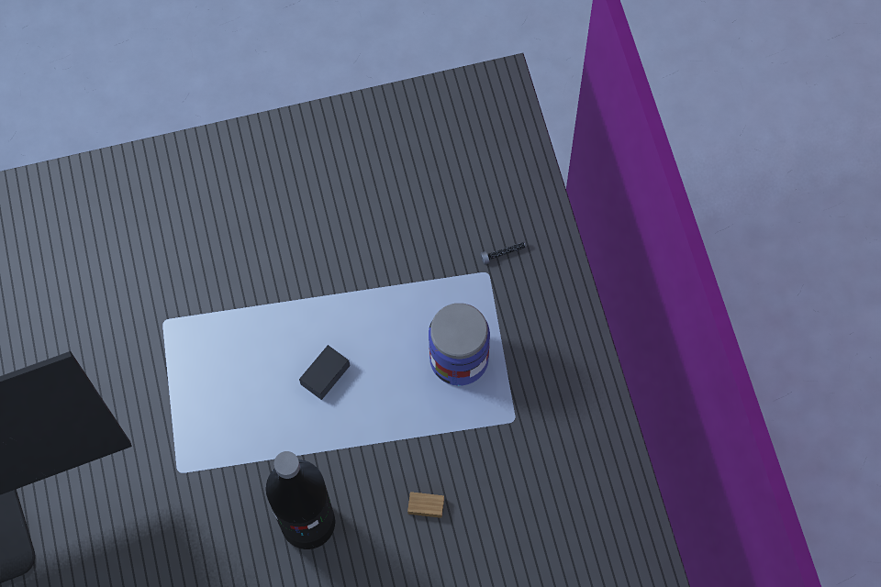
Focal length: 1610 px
Q1. Is the block near (426,504) at less than 1.2 m from the camera? Answer in JSON.
A1. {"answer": false}

Q2. Give the depth of the jar near (459,344) relative to the camera. Give it in meters. Answer in JSON.
A2. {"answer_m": 2.20}

Q3. How far is the bottle near (300,502) to the bolt near (500,252) in meters? Answer in JSON.
A3. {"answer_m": 0.54}

